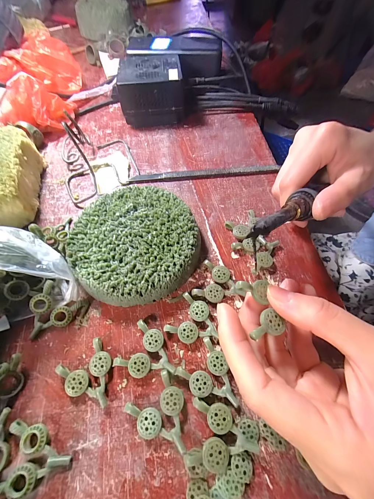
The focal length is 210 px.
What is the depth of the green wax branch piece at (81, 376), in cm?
13.4
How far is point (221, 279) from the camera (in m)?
0.160
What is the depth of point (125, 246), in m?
0.161
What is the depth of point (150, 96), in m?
0.249
